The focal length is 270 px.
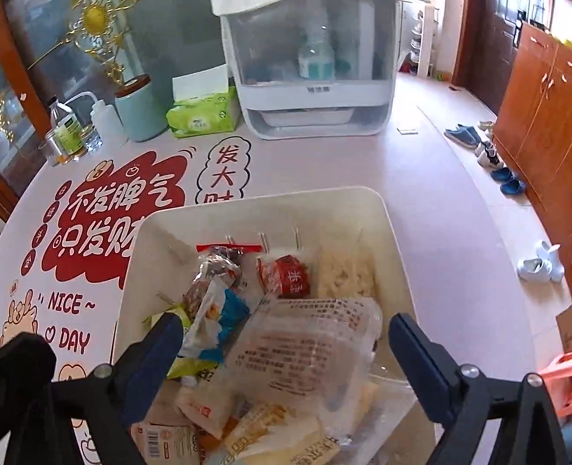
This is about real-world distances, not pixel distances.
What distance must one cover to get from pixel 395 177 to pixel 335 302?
267 millimetres

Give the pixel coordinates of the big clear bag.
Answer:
[315,345]

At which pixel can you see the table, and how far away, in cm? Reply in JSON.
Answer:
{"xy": [437, 184], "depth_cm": 35.6}

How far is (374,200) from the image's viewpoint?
240mm

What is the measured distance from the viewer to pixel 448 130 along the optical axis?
1.606m

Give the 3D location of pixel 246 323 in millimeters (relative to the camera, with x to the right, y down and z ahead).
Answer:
(-34, 76, 212)

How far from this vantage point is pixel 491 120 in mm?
1743

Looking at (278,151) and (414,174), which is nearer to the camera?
(414,174)

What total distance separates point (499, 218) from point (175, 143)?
1575mm

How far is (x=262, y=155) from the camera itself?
0.426 metres

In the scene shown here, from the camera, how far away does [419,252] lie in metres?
0.294

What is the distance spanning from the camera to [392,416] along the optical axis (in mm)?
122

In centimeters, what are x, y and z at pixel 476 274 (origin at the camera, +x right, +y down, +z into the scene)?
(23.7, 5.0, 26.6)

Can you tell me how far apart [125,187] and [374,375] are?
48.6 centimetres

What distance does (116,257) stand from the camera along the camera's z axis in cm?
33.5

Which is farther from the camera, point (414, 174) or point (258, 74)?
point (414, 174)

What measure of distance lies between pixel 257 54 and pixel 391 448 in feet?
1.611

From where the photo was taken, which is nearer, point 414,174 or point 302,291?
point 302,291

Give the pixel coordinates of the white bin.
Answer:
[389, 219]

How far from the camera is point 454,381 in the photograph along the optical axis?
0.200 ft
